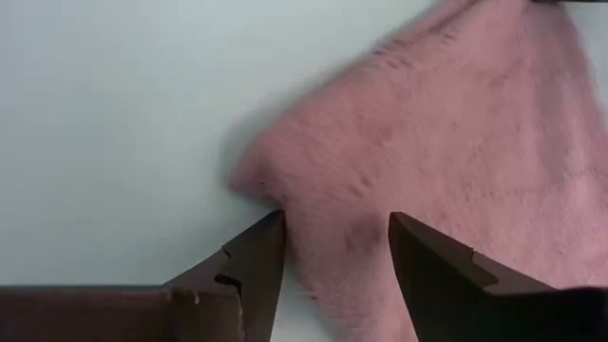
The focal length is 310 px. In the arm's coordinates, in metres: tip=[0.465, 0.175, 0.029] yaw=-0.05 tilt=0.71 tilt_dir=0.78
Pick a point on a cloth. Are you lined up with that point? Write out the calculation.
Cloth: pixel (399, 161)
Going straight down, the gripper lands at: (320, 223)
Offset right in the image ≈ 0.039 m
Offset up in the image ≈ 0.027 m
Image right, in the arm's axes = (cos(yaw), sin(yaw)) = (cos(-0.05), sin(-0.05)) = (0.999, -0.050)
Image up, in the arm's axes = (-sin(yaw), cos(yaw)) = (0.050, 0.999)
Move = offset right × image right + offset up × image up = 0.039 × (0.999, -0.050) + 0.027 × (0.050, 0.999) = (0.040, 0.025) m
New position = tip + move = (0.465, 0.175) + (0.040, 0.025) = (0.505, 0.200) m
Length of the move = √(0.040² + 0.025²) = 0.047 m
Lined up (within 0.02 m)? 0.047 ≥ 0.02, so no
